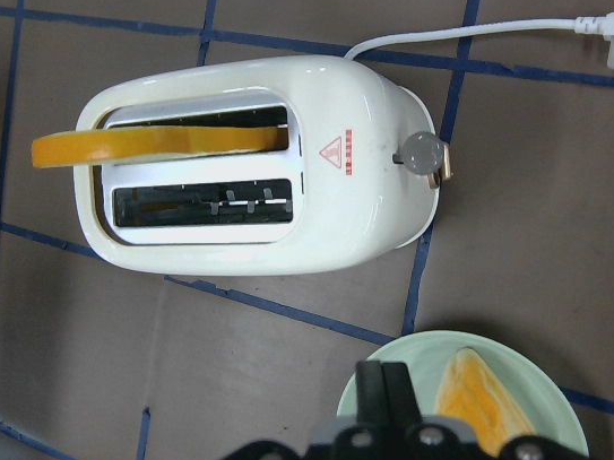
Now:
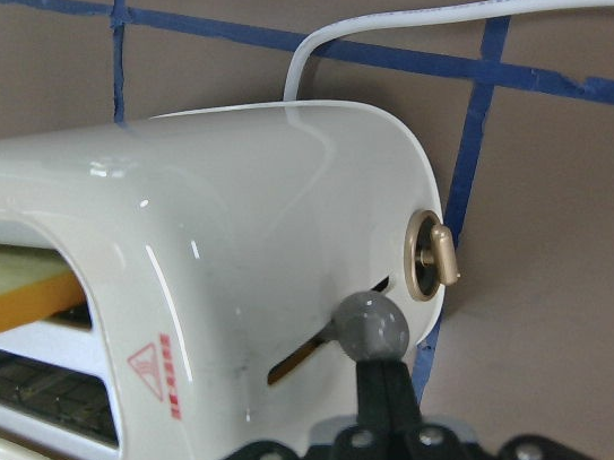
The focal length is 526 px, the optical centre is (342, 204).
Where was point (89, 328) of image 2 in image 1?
[286, 149]
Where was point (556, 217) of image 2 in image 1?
[502, 145]
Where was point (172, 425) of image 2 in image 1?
[344, 180]
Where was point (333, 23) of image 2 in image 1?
[370, 39]
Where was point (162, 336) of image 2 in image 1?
[347, 130]
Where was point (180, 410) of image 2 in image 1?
[352, 169]
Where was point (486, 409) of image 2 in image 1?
[464, 277]
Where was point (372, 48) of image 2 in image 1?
[391, 53]
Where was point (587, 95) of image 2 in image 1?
[515, 75]
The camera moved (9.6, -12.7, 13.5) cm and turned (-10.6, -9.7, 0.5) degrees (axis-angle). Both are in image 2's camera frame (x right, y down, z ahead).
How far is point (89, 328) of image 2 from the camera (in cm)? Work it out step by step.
Match in image 1: (286, 149)
Lens distortion: small
Without the rotation = (286, 149) rotated by (10.6, 9.7, -0.5) degrees = (374, 48)
Disparity in x = 374 − 89 = 285 px
Pixels from centre = 374 − 342 = 32 px
Depth = (focal length × move right − pixels from centre × move ahead) / disparity = (526 × 9.6 − 32 × 13.5) / 285 = (5049.6 − 432) / 285 = 4617.6 / 285 = 16.2 cm
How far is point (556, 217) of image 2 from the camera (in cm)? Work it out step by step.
Match in image 1: (502, 145)
Lens distortion: small
Without the rotation = (502, 145) rotated by (10.6, 9.7, -0.5) degrees = (614, 33)
Disparity in y = 33 − 217 = -184 px
Pixels from centre = 33 − 204 = -171 px
Depth = (focal length × move down − pixels from centre × move ahead) / disparity = (526 × (-12.7) − (-171) × 13.5) / (-184) = (-6680.2 − (-2308.5)) / (-184) = -4371.7 / (-184) = 23.8 cm
